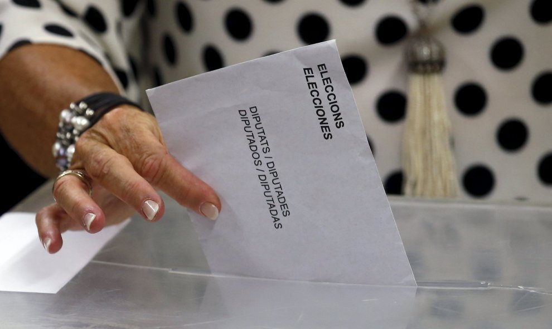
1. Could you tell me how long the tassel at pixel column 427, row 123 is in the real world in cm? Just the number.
13.2
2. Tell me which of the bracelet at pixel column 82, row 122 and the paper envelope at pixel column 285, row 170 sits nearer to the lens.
paper envelope
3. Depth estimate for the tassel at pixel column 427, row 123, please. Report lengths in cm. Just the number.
61.3
